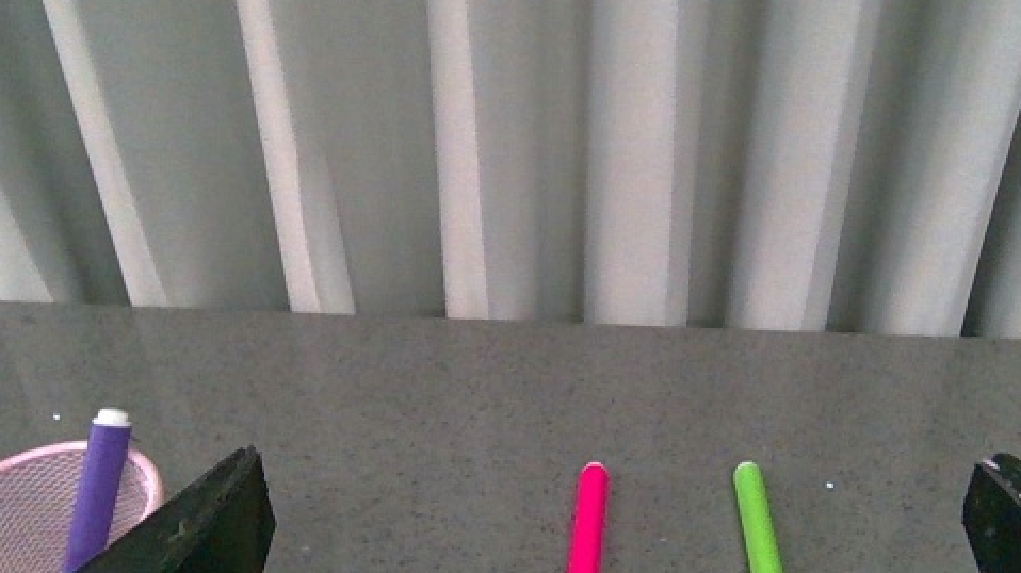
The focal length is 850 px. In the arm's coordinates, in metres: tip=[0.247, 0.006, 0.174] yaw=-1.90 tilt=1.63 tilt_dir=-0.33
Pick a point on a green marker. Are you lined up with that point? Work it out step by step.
Green marker: at (762, 548)
Where the gripper would land if lowered vertically: below the image
Offset right in the image ≈ 0.098 m
Offset up in the image ≈ 0.244 m
Image right, in the arm's axes = (cos(yaw), sin(yaw)) = (cos(-1.90), sin(-1.90)) = (-0.323, -0.946)
Image up, in the arm's axes = (-sin(yaw), cos(yaw)) = (0.946, -0.323)
Move = offset right × image right + offset up × image up = 0.098 × (-0.323, -0.946) + 0.244 × (0.946, -0.323) = (0.199, -0.172) m
Goal = tip + move = (0.247, 0.006) + (0.199, -0.172) = (0.446, -0.166) m
Distance to move = √(0.199² + (-0.172)²) = 0.263 m
Lined up (within 0.02 m)? 0.263 ≥ 0.02, so no
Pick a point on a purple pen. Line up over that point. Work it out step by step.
Purple pen: at (109, 441)
Where the gripper would land if lowered vertically: below the image
Offset right in the image ≈ -0.173 m
Offset up in the image ≈ 0.178 m
Image right, in the arm's axes = (cos(yaw), sin(yaw)) = (cos(-1.90), sin(-1.90)) = (-0.323, -0.946)
Image up, in the arm's axes = (-sin(yaw), cos(yaw)) = (0.946, -0.323)
Move = offset right × image right + offset up × image up = -0.173 × (-0.323, -0.946) + 0.178 × (0.946, -0.323) = (0.224, 0.106) m
Goal = tip + move = (0.247, 0.006) + (0.224, 0.106) = (0.471, 0.112) m
Distance to move = √(0.224² + 0.106²) = 0.248 m
Lined up before moving (within 0.02 m)? 0.248 ≥ 0.02, so no
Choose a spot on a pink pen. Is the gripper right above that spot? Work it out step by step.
Pink pen: at (591, 499)
Where the gripper would land if lowered vertically: below the image
Offset right in the image ≈ 0.014 m
Offset up in the image ≈ 0.280 m
Image right, in the arm's axes = (cos(yaw), sin(yaw)) = (cos(-1.90), sin(-1.90)) = (-0.323, -0.946)
Image up, in the arm's axes = (-sin(yaw), cos(yaw)) = (0.946, -0.323)
Move = offset right × image right + offset up × image up = 0.014 × (-0.323, -0.946) + 0.280 × (0.946, -0.323) = (0.260, -0.104) m
Goal = tip + move = (0.247, 0.006) + (0.260, -0.104) = (0.507, -0.098) m
Distance to move = √(0.260² + (-0.104)²) = 0.280 m
Lined up (within 0.02 m)? 0.280 ≥ 0.02, so no
